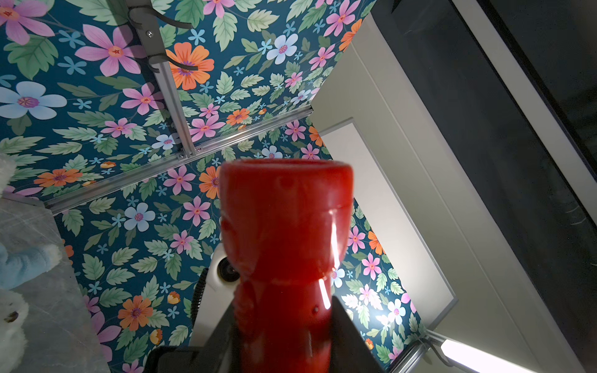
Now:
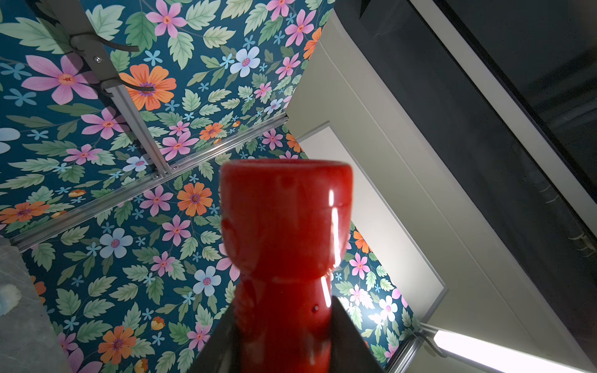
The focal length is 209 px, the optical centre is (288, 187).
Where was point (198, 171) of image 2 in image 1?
[221, 155]
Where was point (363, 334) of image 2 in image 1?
[368, 333]
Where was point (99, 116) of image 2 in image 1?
[139, 91]
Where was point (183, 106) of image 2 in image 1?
[216, 89]
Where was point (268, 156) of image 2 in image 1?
[290, 147]
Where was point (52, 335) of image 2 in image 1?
[79, 296]
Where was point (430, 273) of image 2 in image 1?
[441, 281]
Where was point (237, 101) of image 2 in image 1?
[267, 88]
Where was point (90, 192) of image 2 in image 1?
[119, 165]
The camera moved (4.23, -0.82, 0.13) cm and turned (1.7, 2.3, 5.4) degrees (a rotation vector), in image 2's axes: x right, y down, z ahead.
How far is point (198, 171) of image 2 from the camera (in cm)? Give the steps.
Match in image 1: (221, 155)
Lens distortion: small
With the camera's turn undone = (221, 155) rotated by (-1.7, -2.3, -5.4) degrees = (209, 168)
Disparity in x = 209 - 198 = 11 px
Pixels from centre = 209 - 288 = -79 px
Depth = (focal length * move right - pixels from centre * move ahead) / disparity = (209 * 4.23 - (-79) * 0.13) / 11 = (884.07 - (-10.27)) / 11 = 894.34 / 11 = 81.3 cm
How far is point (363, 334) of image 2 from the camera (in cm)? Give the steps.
Match in image 1: (368, 333)
Lens distortion: small, but non-square pixels can throw off triangulation
Depth ~ 81.8 cm
